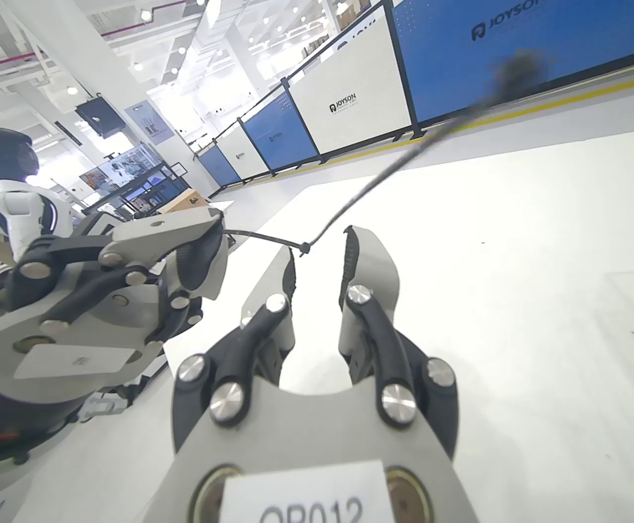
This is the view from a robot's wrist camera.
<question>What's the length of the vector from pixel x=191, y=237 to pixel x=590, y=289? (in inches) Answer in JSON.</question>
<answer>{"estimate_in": 12.1}</answer>
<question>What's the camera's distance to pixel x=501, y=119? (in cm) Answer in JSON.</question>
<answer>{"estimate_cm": 158.4}</answer>
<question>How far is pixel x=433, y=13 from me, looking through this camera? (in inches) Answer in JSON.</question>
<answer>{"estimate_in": 57.8}</answer>
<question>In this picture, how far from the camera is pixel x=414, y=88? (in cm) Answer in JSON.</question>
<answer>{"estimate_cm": 181.7}</answer>
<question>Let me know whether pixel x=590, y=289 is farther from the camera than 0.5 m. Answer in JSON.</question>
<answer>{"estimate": false}</answer>
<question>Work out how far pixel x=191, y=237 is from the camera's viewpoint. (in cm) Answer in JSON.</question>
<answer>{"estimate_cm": 11.6}</answer>
